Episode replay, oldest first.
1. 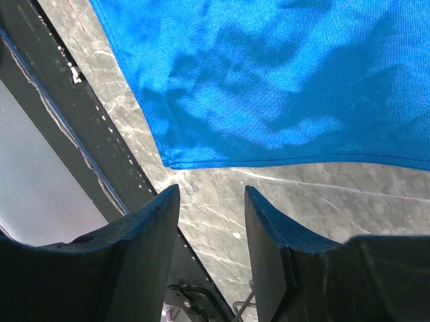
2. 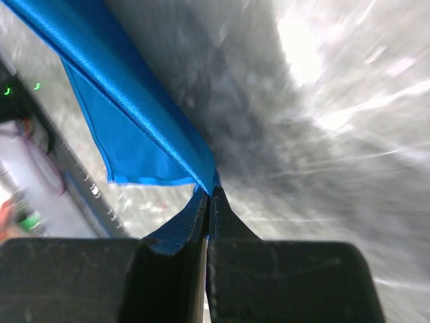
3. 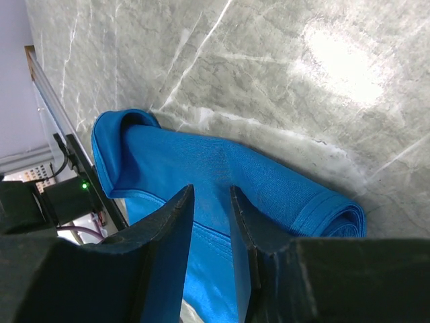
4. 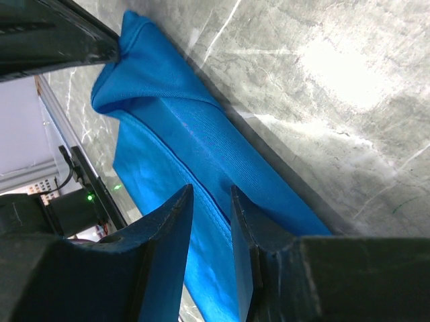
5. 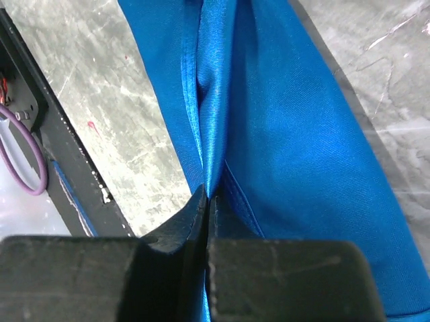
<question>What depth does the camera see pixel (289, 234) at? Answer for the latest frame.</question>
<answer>148 mm</answer>
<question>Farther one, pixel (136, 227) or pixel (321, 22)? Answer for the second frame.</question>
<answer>pixel (136, 227)</answer>
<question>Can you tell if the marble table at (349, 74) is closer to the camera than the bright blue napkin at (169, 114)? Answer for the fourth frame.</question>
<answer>yes</answer>
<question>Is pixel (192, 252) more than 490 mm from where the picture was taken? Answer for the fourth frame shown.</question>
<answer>no</answer>
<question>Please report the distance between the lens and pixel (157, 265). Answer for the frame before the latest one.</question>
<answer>70 mm</answer>
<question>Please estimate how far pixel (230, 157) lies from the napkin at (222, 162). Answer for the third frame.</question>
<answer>9 mm</answer>
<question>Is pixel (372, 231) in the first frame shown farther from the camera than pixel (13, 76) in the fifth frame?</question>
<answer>no</answer>
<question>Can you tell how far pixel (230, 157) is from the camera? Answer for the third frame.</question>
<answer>139 mm</answer>
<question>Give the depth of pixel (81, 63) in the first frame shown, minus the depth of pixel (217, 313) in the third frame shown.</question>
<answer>32 mm</answer>
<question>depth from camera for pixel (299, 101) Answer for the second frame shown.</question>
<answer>145 mm</answer>
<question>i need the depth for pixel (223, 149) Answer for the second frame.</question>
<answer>195 mm</answer>
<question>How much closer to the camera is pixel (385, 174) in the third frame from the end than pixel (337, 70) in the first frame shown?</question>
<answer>65 mm</answer>
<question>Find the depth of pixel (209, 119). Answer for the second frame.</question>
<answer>192 mm</answer>
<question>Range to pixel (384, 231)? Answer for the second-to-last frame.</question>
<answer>97 mm</answer>
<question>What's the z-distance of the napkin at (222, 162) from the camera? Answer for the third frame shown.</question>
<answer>146 mm</answer>
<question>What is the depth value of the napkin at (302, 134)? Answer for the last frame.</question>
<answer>128 mm</answer>
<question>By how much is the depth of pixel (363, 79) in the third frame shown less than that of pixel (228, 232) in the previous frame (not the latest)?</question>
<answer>79 mm</answer>
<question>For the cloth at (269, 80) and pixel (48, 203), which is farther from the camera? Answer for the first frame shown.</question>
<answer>pixel (48, 203)</answer>
